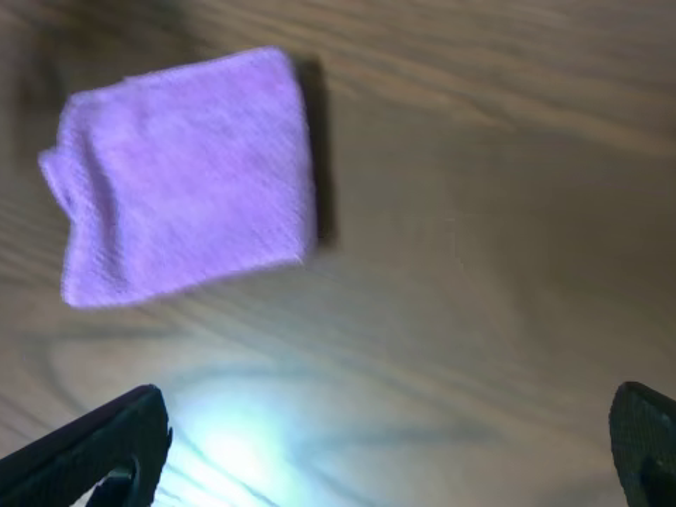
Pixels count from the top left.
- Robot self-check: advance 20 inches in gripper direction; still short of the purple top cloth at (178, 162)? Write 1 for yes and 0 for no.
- 0
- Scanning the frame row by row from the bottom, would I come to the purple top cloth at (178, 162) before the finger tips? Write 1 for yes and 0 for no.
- 0.
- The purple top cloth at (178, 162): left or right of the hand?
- Easy: left.
